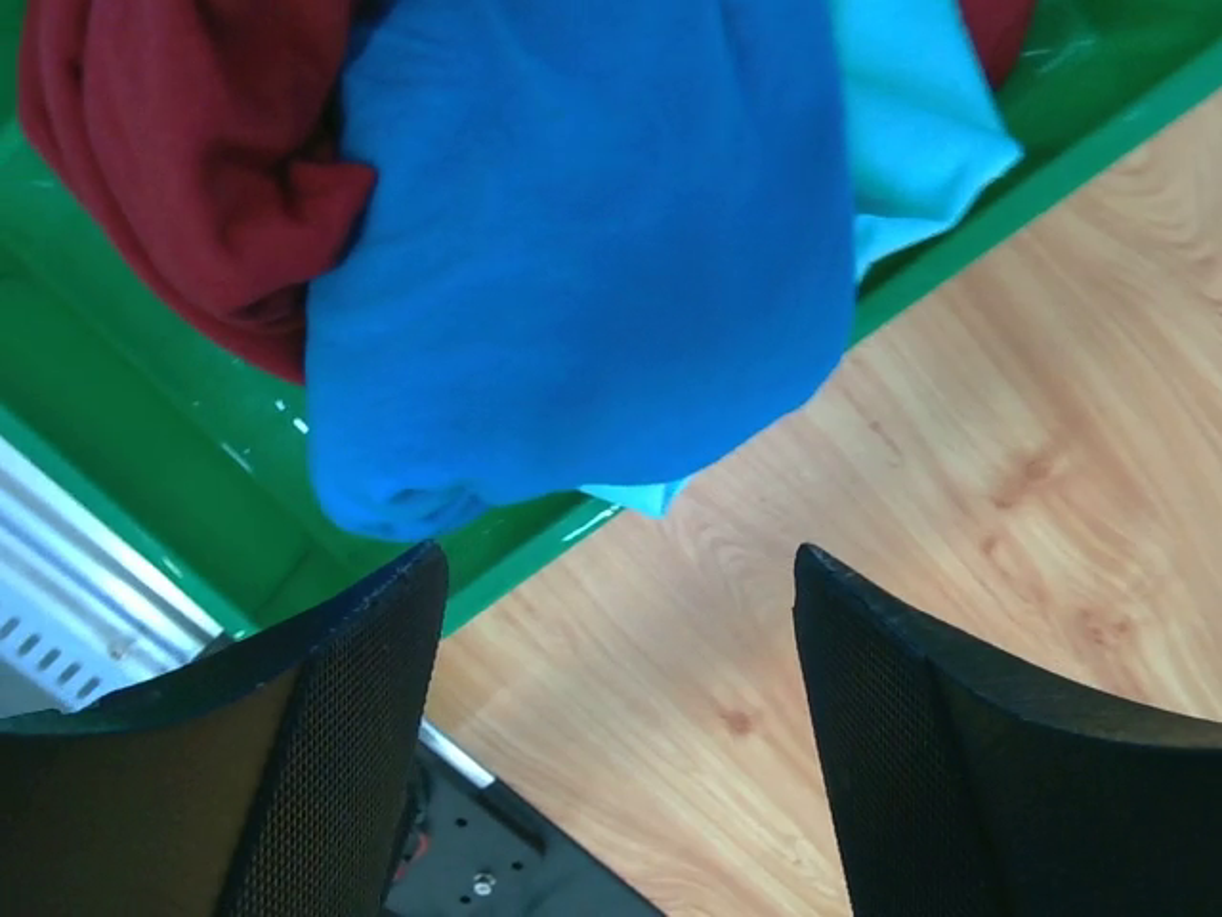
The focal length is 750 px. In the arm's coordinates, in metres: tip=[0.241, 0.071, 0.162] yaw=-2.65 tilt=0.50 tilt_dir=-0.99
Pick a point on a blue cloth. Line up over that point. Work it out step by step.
Blue cloth: pixel (592, 285)
Where the gripper would land: (629, 473)
Offset right in the picture ~ -0.009 m
Offset up in the picture ~ 0.048 m
Picture right, in the arm's axes = (cos(yaw), sin(yaw)) = (cos(-2.65), sin(-2.65)) = (-0.882, -0.472)
Picture up, in the arm's axes = (-sin(yaw), cos(yaw)) = (0.472, -0.882)
Move = offset right * picture right + offset up * picture up = -0.009 * (-0.882, -0.472) + 0.048 * (0.472, -0.882) = (0.031, -0.038) m
Goal = tip + move = (0.241, 0.071) + (0.031, -0.038) = (0.272, 0.033) m
Distance to move = sqrt(0.031**2 + (-0.038)**2) = 0.049 m
Lined up before the move (within 0.02 m)? 0.049 >= 0.02, so no
